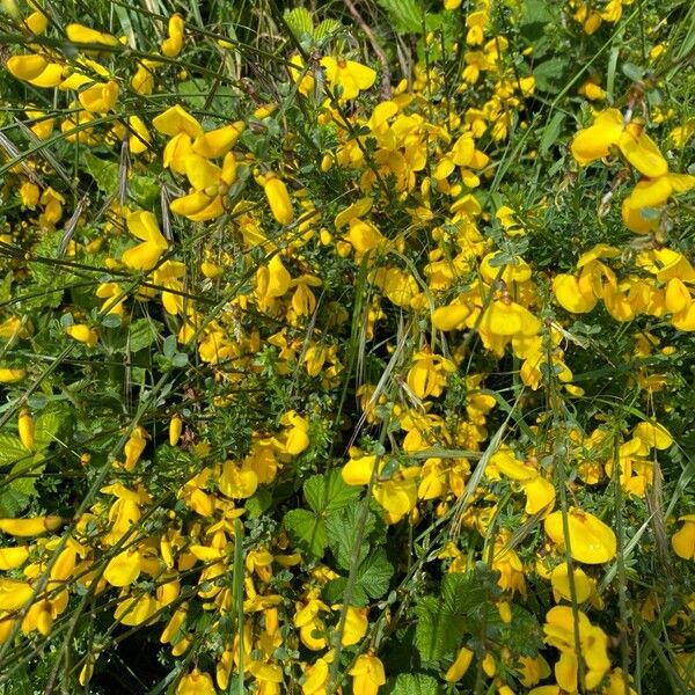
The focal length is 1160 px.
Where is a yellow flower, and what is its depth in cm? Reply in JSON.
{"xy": [619, 138], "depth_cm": 31.2}
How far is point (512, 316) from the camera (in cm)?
34.7
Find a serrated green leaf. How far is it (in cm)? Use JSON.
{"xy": [348, 534], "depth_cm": 41.8}
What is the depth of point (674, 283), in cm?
35.1
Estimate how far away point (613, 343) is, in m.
0.434
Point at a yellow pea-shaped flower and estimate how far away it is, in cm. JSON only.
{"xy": [583, 535], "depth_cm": 33.6}
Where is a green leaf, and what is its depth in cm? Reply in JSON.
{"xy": [363, 580], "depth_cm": 41.1}
